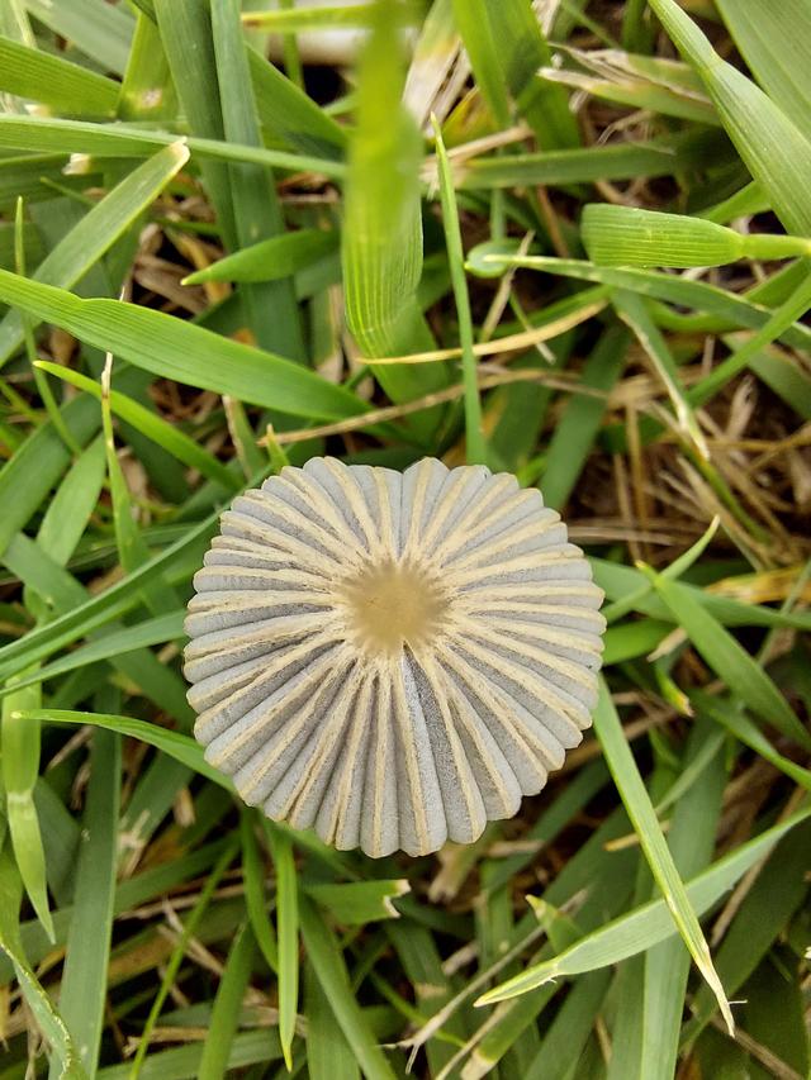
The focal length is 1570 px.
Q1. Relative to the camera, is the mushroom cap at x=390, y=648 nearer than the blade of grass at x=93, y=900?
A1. Yes

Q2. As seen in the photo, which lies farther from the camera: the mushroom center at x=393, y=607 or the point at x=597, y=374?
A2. The point at x=597, y=374

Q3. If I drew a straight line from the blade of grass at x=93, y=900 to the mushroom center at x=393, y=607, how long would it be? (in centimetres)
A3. Approximately 4.1 centimetres

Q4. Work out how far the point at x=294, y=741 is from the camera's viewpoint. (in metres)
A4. Approximately 0.097 metres

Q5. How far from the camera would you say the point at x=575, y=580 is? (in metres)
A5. Approximately 0.101 metres

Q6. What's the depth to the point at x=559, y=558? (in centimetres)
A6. Approximately 10.1 centimetres

